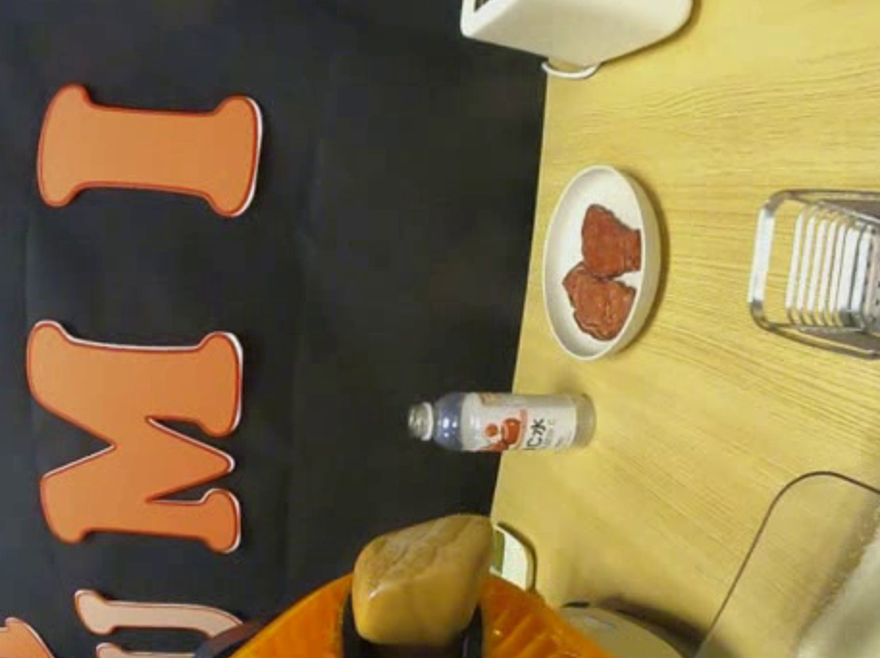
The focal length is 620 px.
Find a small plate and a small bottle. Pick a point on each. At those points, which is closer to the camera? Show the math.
Small plate: at (644, 268), depth ≈ 49.4 cm
Small bottle: at (503, 424), depth ≈ 57.7 cm
Compare the depths: 49.4 < 57.7
Closer to the camera: small plate
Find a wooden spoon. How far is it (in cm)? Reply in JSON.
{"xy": [422, 580], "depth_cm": 10.8}
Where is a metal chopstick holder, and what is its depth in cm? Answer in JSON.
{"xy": [877, 272], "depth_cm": 25.3}
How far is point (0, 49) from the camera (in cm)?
63.5
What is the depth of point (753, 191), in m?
0.387
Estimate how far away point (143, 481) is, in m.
0.758
